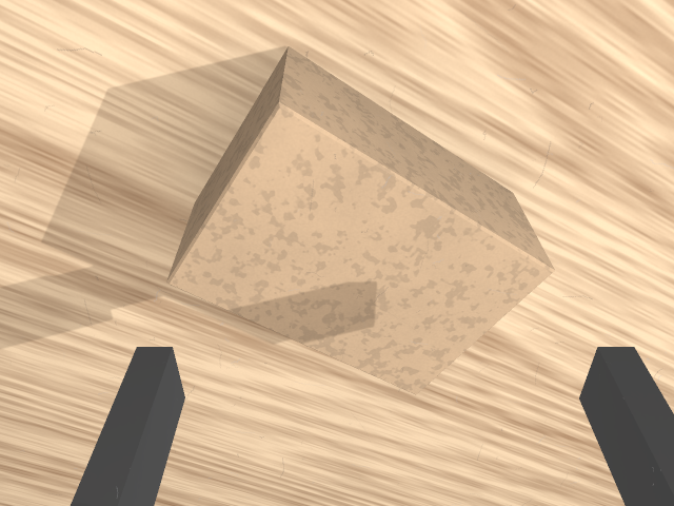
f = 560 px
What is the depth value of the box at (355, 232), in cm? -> 15.9 cm.
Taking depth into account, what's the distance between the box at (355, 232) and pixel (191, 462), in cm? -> 20.4 cm
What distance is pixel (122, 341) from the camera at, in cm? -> 24.8 cm from the camera.
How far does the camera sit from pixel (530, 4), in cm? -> Somewhere near 16.9 cm.
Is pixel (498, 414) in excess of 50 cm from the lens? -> No
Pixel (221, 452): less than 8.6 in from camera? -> No
